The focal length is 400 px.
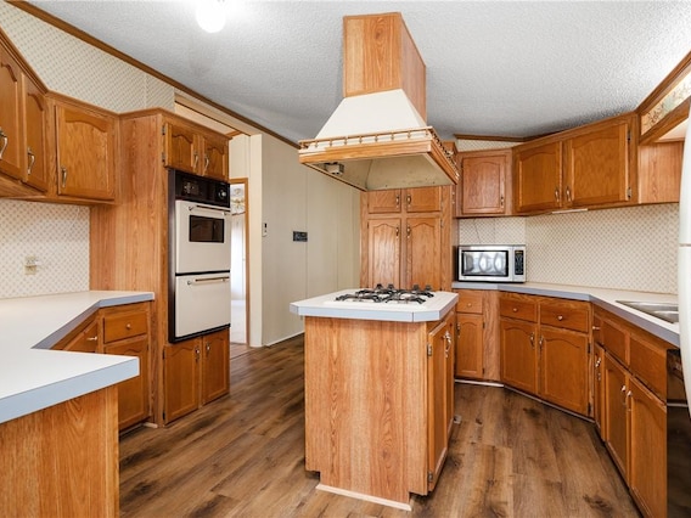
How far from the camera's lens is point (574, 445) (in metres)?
2.44

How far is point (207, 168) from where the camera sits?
305 centimetres

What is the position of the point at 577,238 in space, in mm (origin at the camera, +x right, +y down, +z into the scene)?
(2095, -182, 3597)

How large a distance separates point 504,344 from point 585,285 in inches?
35.3

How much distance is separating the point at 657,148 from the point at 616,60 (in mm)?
660

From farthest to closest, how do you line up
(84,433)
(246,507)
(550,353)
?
(550,353)
(246,507)
(84,433)

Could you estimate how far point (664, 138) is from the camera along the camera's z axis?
254 cm

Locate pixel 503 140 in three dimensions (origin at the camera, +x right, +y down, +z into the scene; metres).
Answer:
(1.62, -1.22, 4.10)

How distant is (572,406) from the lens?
2.88 metres

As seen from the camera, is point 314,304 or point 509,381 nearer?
point 314,304

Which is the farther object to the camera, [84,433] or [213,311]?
[213,311]

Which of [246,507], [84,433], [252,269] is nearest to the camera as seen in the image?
[84,433]

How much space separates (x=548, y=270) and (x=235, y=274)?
750cm

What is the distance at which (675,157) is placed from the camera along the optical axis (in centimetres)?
265

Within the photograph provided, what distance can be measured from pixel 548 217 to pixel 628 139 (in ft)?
3.67

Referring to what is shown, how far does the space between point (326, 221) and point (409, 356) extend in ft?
15.3

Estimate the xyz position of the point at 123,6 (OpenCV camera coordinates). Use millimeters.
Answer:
(-1295, -1473, 2335)

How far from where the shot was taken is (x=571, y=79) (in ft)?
9.53

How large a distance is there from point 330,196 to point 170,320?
162 inches

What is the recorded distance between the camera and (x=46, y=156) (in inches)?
90.0

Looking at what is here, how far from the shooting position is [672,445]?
1357mm

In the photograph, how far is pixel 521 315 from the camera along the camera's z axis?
332 cm

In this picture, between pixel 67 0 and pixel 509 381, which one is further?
pixel 509 381
